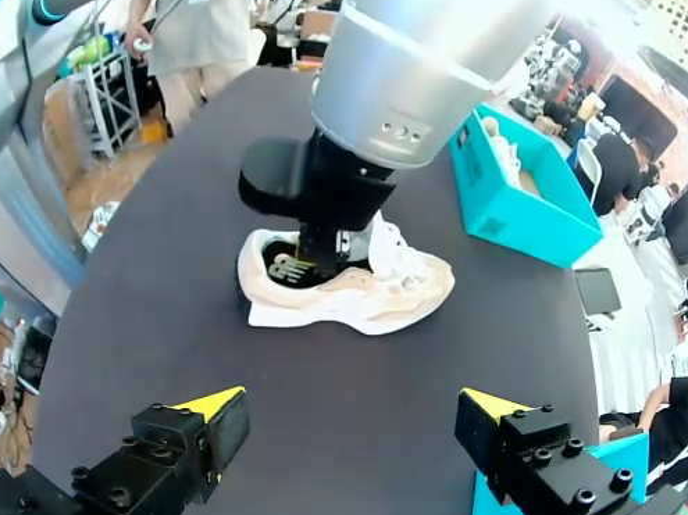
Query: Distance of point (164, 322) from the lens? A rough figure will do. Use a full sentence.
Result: From the viewpoint of this photo, point (164, 322) is 33 centimetres away.
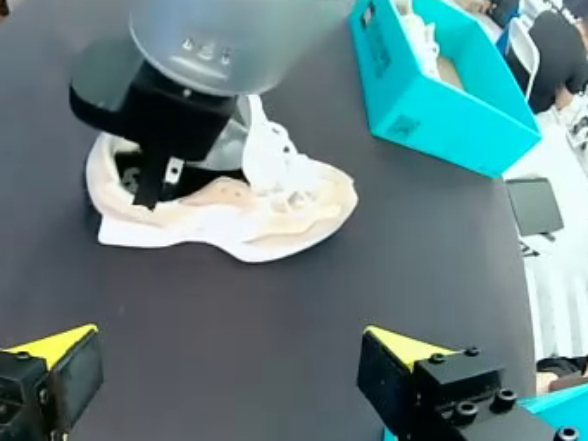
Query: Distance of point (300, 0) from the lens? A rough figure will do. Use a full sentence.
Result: From the viewpoint of this photo, point (300, 0) is 12 centimetres away.
